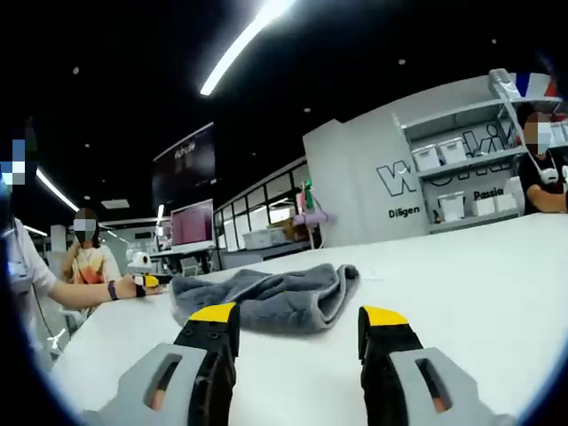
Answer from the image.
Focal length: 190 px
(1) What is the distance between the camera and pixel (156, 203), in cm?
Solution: 97.8
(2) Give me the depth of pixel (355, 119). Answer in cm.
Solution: 266.2
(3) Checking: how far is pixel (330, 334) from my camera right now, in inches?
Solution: 7.2
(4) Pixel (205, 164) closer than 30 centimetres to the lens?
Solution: No.
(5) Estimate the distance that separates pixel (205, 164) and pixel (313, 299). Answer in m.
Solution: 0.907
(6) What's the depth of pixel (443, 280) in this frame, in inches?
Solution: 8.8
